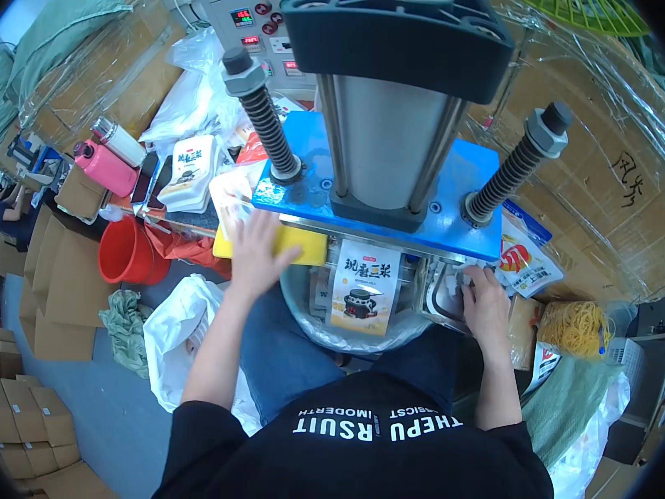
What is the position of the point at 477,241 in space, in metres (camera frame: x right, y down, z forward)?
(0.126, -0.006, 0.198)

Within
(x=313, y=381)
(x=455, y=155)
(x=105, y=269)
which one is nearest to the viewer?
(x=455, y=155)

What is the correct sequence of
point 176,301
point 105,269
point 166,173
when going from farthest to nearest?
point 105,269 > point 176,301 > point 166,173

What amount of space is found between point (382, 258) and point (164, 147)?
632 mm

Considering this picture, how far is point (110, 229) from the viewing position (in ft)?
3.078

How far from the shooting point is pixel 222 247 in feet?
1.434

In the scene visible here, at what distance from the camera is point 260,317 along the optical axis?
46.6 centimetres

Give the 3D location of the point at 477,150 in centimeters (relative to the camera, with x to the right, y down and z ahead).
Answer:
(14.9, -9.9, 21.6)

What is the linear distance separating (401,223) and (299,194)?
0.092 metres

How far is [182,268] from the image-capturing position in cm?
128.7

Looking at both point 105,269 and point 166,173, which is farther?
point 105,269

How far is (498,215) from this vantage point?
0.199 meters

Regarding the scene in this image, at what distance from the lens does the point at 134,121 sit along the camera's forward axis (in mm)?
537

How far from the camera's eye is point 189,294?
27.20 inches

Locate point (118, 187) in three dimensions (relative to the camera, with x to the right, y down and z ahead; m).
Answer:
(-0.592, -0.172, 0.511)

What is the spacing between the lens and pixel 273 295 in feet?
1.740

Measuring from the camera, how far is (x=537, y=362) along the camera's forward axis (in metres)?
0.308

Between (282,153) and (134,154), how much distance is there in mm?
638

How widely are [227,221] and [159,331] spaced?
1.718 ft

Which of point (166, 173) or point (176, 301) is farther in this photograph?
point (176, 301)

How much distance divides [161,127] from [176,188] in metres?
0.259

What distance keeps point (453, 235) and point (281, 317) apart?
38.6 cm

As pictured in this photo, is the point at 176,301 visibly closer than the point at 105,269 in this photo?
Yes
